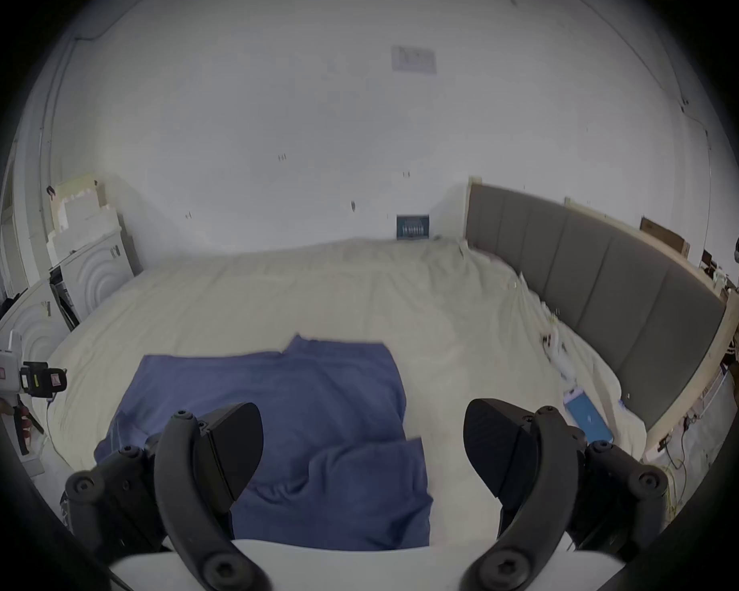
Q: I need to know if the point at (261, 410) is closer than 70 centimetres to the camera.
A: yes
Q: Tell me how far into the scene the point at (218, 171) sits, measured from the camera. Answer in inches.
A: 36.2 inches
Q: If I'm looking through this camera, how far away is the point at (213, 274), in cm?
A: 84.4 centimetres
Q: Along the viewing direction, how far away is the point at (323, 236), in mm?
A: 1165 millimetres
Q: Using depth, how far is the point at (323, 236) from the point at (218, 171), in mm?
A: 700 millimetres
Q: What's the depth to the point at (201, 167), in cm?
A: 88.7 centimetres
